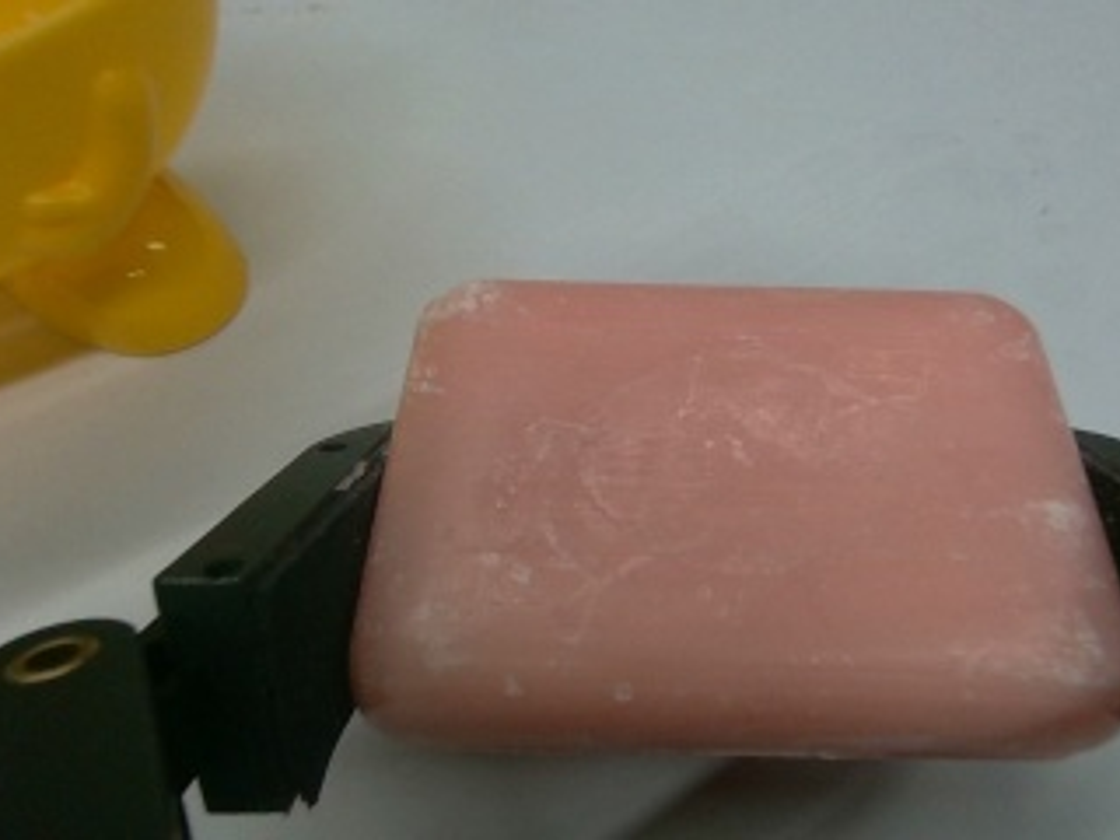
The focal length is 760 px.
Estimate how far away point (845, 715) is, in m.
0.066
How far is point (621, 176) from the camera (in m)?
0.152
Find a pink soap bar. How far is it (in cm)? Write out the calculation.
Position in the image: (740, 544)
Edge pixels: (378, 512), (1099, 527)
Span in the image = sqrt((1099 - 378)^2 + (527 - 512)^2) = 721 px
Real span ≈ 7.1 cm
Distance = focal length * real span / span in the image = 760 * 7.1 / 721 = 7.5 cm
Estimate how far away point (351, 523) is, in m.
0.075
